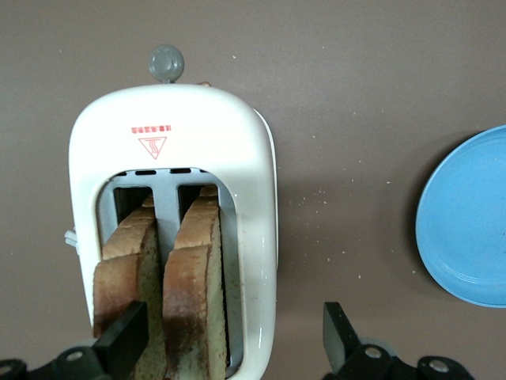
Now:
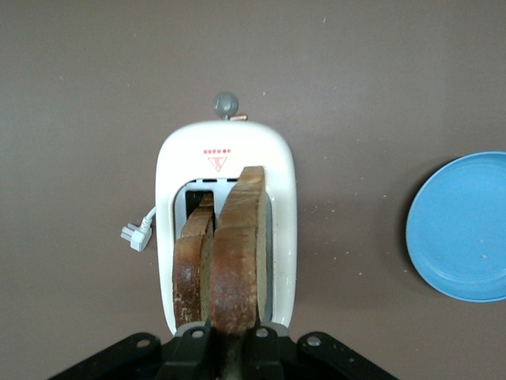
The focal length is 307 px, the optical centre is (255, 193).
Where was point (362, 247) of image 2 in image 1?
[361, 245]
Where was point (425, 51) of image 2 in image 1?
out of view
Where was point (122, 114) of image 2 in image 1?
[56, 89]
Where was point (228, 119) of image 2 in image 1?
[170, 83]
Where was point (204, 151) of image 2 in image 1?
[132, 130]
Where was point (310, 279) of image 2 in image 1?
[299, 286]
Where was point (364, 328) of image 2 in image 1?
[364, 340]
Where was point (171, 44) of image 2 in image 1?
out of view
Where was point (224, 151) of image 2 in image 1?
[162, 129]
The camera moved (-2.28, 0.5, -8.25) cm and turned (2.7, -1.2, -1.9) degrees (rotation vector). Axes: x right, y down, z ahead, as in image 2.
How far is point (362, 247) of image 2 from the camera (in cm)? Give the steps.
Same point in image 1: (361, 245)
Lens distortion: small
With the camera's turn undone = (361, 245) rotated by (-2.7, 1.2, 1.9) degrees = (367, 264)
Parallax in y = 264 - 247 = 17 px
Pixels from centre = 264 - 193 = 71 px
Depth = (focal length · move down - pixels from centre · move ahead) / parallax = (307 · 0.5 - 71 · (-8.25)) / 17 = (153.5 - (-585.75)) / 17 = 739.25 / 17 = 43.5 cm
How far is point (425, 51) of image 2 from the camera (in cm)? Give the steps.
Same point in image 1: out of view, so can't triangulate
Depth ≈ 39.1 cm
